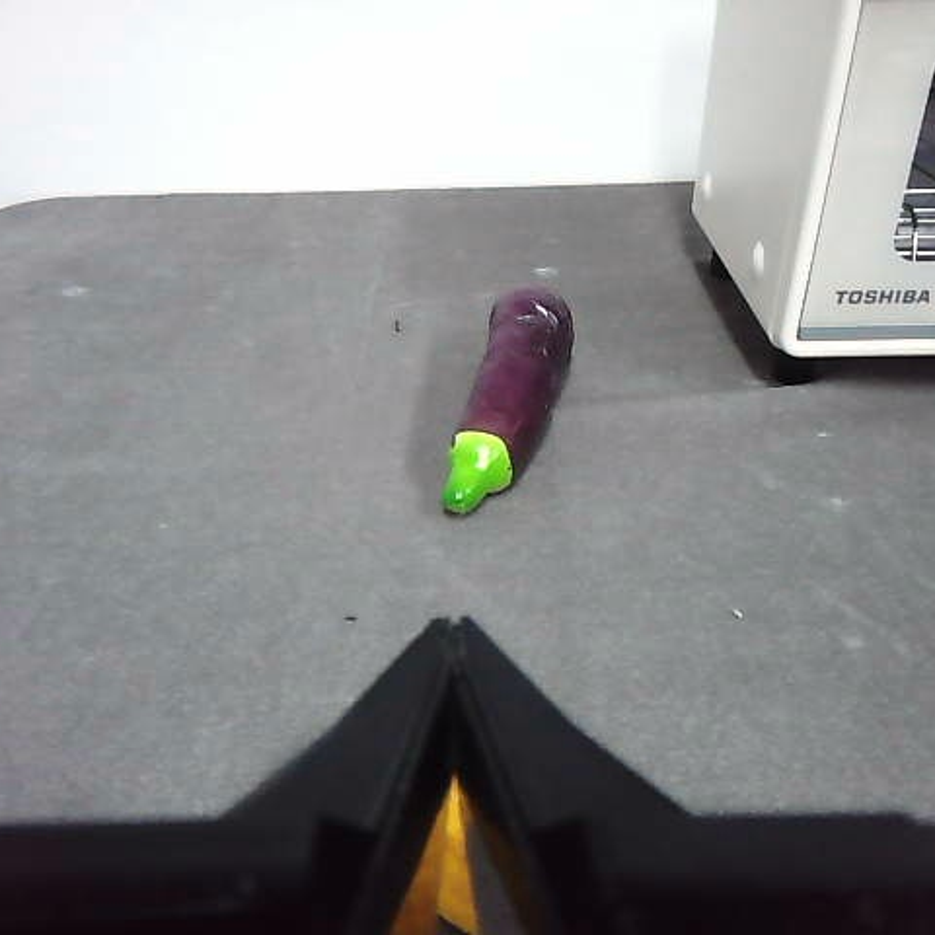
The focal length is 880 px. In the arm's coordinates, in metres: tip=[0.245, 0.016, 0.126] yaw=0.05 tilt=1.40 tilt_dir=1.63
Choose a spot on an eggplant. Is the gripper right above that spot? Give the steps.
Eggplant: pixel (513, 388)
Going straight down, the gripper lands: below the picture
Gap right in the picture ≈ 0.024 m
Gap up in the picture ≈ 0.259 m
Picture right, in the arm's axes = (cos(yaw), sin(yaw)) = (cos(0.05), sin(0.05)) = (0.999, 0.050)
Picture up, in the arm's axes = (-sin(yaw), cos(yaw)) = (-0.050, 0.999)
Move = gap right × picture right + gap up × picture up = 0.024 × (0.999, 0.050) + 0.259 × (-0.050, 0.999) = (0.011, 0.260) m
New position = tip + move = (0.245, 0.016) + (0.011, 0.260) = (0.256, 0.276) m
Length of the move = √(0.011² + 0.260²) = 0.260 m
Lined up (within 0.02 m)? 0.260 ≥ 0.02, so no
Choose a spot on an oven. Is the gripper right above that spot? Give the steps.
Oven: pixel (883, 176)
Going straight down, the gripper lands: below the picture
Gap right in the picture ≈ 0.175 m
Gap up in the picture ≈ 0.284 m
Picture right, in the arm's axes = (cos(yaw), sin(yaw)) = (cos(0.05), sin(0.05)) = (0.999, 0.050)
Picture up, in the arm's axes = (-sin(yaw), cos(yaw)) = (-0.050, 0.999)
Move = gap right × picture right + gap up × picture up = 0.175 × (0.999, 0.050) + 0.284 × (-0.050, 0.999) = (0.161, 0.292) m
New position = tip + move = (0.245, 0.016) + (0.161, 0.292) = (0.406, 0.308) m
Length of the move = √(0.161² + 0.292²) = 0.333 m
Lined up (within 0.02 m)? 0.333 ≥ 0.02, so no
